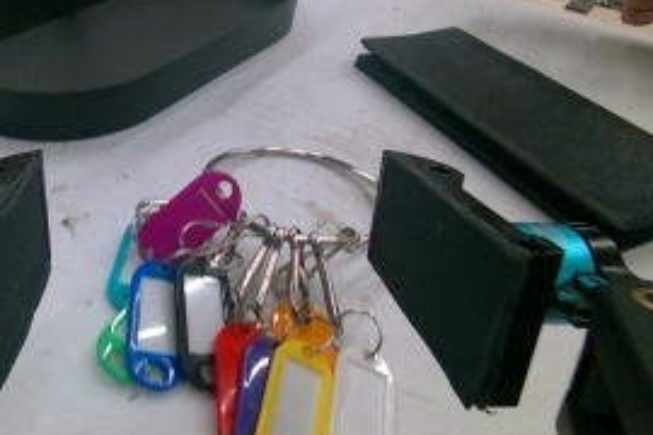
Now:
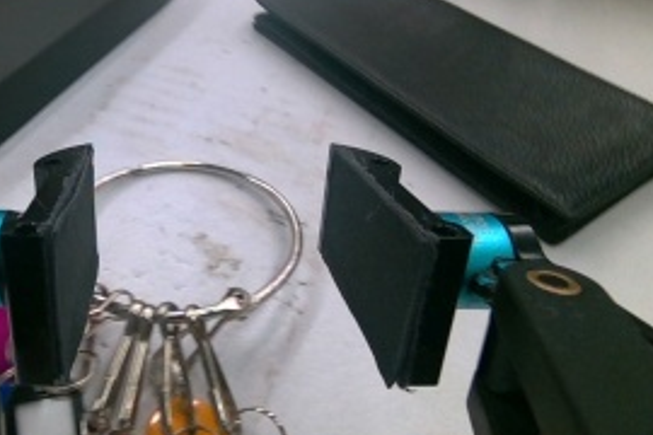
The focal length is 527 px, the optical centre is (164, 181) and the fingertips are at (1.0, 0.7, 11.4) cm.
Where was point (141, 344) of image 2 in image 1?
[273, 253]
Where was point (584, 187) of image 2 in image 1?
[636, 211]
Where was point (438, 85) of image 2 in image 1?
[515, 123]
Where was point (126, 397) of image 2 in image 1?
[262, 286]
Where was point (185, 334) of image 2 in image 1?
[307, 255]
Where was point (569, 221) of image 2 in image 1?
[627, 233]
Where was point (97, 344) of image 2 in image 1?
[240, 250]
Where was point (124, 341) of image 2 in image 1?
[261, 249]
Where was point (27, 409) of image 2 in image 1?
[190, 279]
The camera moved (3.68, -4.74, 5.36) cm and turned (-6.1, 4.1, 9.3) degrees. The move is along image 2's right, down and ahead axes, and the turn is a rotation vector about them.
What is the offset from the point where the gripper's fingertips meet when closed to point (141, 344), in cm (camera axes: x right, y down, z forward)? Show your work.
Same point in image 1: (273, 253)
Lens distortion: small
With the camera's turn undone = (273, 253) rotated by (6.1, -4.1, -9.3) degrees = (239, 181)
Disparity in y = 181 - 344 = -163 px
Pixels from centre = 181 - 181 = 0 px
Depth = (focal length * move down - pixels from centre * move ahead) / disparity = (527 * (-4.74) - 0 * 5.36) / (-163) = (-2497.98 - 0) / (-163) = -2497.98 / (-163) = 15.3 cm
Right of the camera = (x - centre x) * depth / focal length = (141 - 164) * 15.3 / 527 = -0.7 cm
Down from the camera = (y - centre y) * depth / focal length = (344 - 181) * 15.3 / 527 = 4.7 cm
Offset = (right, down, depth) - fingertips = (-0.7, 4.7, 15.3) - (1.0, 0.7, 11.4) = (-1.7, 4.0, 3.9) cm
If I closed now, would that point be between the fingertips? no
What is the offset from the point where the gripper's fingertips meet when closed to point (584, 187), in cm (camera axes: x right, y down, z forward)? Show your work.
Same point in image 1: (636, 211)
Lens distortion: small
With the camera's turn undone = (636, 211) rotated by (6.1, -4.1, -9.3) degrees = (569, 85)
Disparity in y = 85 - 187 = -102 px
Pixels from centre = 85 - 181 = -96 px
Depth = (focal length * move down - pixels from centre * move ahead) / disparity = (527 * (-4.74) - (-96) * 5.36) / (-102) = (-2497.98 - (-514.56)) / (-102) = -1983.42 / (-102) = 19.4 cm
Right of the camera = (x - centre x) * depth / focal length = (584 - 164) * 19.4 / 527 = 15.5 cm
Down from the camera = (y - centre y) * depth / focal length = (187 - 181) * 19.4 / 527 = 0.2 cm
Offset = (right, down, depth) - fingertips = (15.5, 0.2, 19.4) - (1.0, 0.7, 11.4) = (14.5, -0.5, 8.0) cm
If I closed now, would that point be between the fingertips? no
